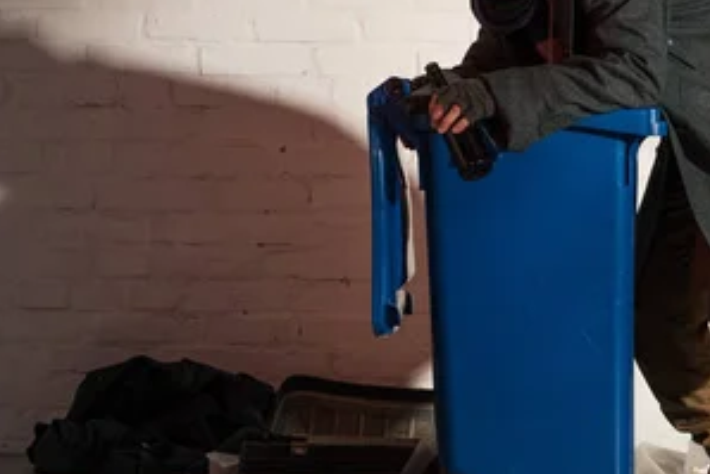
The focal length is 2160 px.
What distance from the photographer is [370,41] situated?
566 centimetres

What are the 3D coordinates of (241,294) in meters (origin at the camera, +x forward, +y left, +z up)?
(5.75, 0.30, -0.15)

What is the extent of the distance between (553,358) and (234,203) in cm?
187

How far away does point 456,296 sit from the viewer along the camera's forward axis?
4.06 metres

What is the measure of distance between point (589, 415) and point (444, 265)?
1.28ft

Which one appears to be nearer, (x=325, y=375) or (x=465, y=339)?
(x=465, y=339)

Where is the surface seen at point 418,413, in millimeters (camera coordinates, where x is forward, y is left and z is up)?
(5378, -157, -437)

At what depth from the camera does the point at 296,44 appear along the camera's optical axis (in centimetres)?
569

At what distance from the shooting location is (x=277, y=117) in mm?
5710

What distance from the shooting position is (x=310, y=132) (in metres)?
5.71

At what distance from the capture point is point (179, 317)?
5.76m

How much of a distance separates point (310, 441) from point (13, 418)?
1.15m

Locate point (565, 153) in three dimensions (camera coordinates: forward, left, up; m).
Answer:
(4.00, -0.39, 0.15)

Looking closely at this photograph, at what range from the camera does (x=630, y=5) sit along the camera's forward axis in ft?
12.8

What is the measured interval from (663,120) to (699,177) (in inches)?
4.9

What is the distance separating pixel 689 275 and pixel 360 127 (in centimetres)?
166

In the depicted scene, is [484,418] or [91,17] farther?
[91,17]

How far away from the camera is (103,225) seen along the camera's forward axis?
5762 mm

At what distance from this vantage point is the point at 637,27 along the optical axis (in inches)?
154

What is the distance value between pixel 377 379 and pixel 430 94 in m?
1.88

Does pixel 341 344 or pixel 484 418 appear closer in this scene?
pixel 484 418
